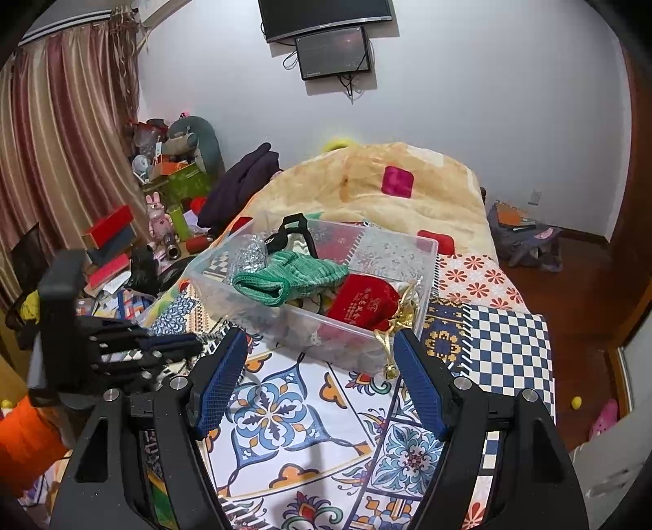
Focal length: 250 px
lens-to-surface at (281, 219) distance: 68.4 centimetres
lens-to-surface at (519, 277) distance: 100.0 centimetres
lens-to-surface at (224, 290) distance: 24.6 centimetres
